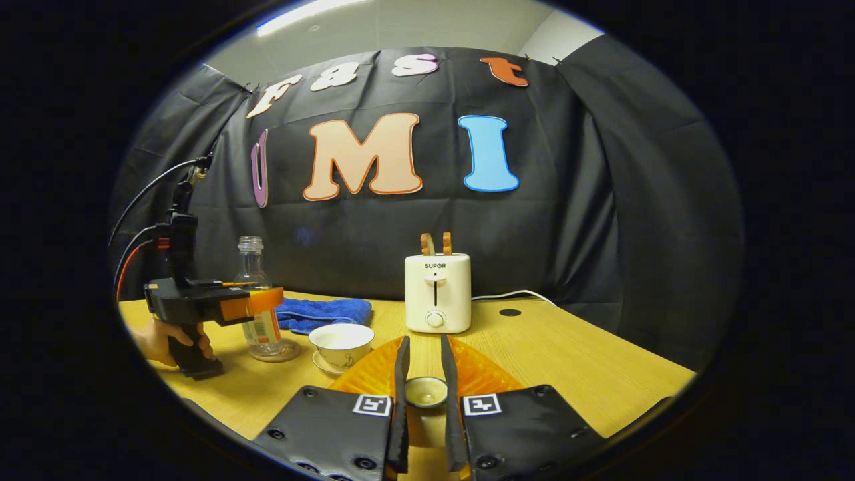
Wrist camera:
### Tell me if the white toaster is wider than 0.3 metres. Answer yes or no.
No.

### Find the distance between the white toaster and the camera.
The distance from the camera to the white toaster is 0.384 metres.

